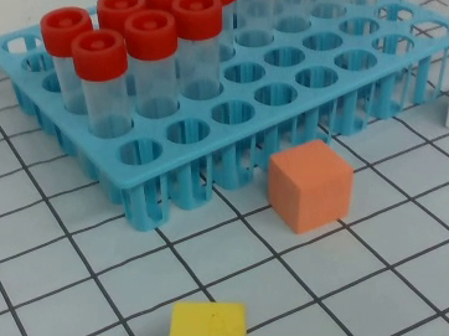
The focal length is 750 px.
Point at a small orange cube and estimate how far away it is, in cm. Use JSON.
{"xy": [311, 181], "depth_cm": 41.3}
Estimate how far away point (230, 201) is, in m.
0.456
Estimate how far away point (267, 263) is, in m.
0.415
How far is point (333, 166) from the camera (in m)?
0.421
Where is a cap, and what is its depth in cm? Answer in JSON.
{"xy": [63, 24], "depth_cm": 41.8}
